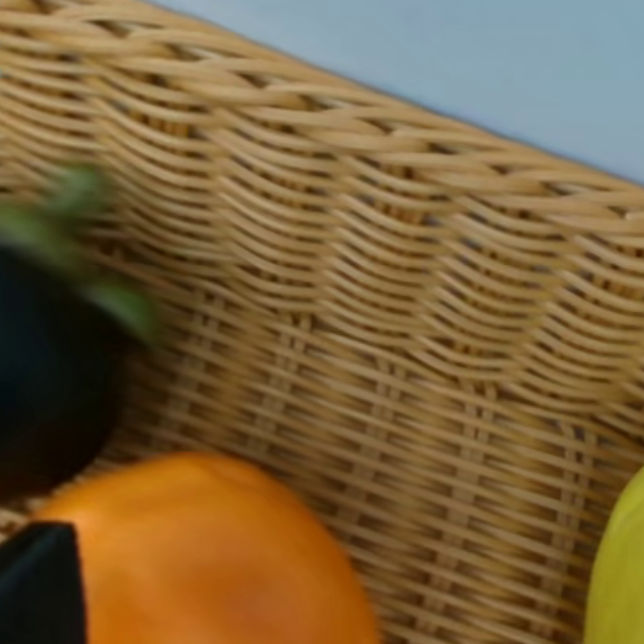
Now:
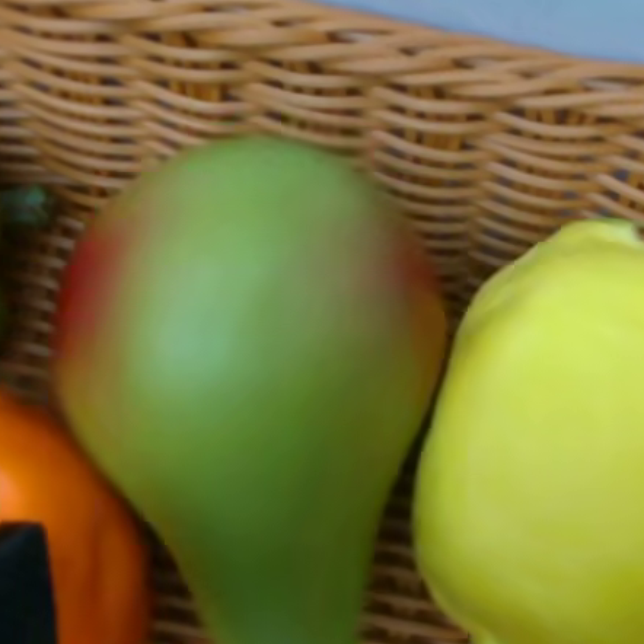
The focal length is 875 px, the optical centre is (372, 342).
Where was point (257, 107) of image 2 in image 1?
[453, 233]
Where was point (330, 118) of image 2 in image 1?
[523, 256]
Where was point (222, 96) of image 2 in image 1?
[422, 221]
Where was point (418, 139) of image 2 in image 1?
[605, 285]
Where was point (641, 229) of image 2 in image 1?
out of view
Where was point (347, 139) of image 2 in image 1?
[534, 273]
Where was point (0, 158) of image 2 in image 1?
[180, 233]
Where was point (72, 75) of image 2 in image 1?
[278, 179]
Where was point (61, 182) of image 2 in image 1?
[234, 262]
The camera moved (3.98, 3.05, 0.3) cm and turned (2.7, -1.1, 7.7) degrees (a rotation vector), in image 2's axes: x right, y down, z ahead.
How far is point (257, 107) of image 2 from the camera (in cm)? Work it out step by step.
In image 1: (453, 233)
Lens distortion: small
Corrected for the turn = (453, 233) rotated by (-2.7, 1.1, -7.7) degrees = (457, 263)
Parallax in x = 457 - 257 = 200 px
Pixels from centre = 457 - 372 = 85 px
Depth = (focal length × move right - pixels from centre × move ahead) / parallax = (875 × 3.98 - 85 × 0.3) / 200 = (3482.5 - 25.5) / 200 = 3457 / 200 = 17.3 cm
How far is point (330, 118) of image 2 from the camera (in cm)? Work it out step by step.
In image 1: (523, 256)
Lens distortion: small
Corrected for the turn = (523, 256) rotated by (-2.7, 1.1, -7.7) degrees = (530, 277)
Parallax in x = 530 - 330 = 200 px
Pixels from centre = 530 - 372 = 158 px
Depth = (focal length × move right - pixels from centre × move ahead) / parallax = (875 × 3.98 - 158 × 0.3) / 200 = (3482.5 - 47.4) / 200 = 3435.1 / 200 = 17.2 cm
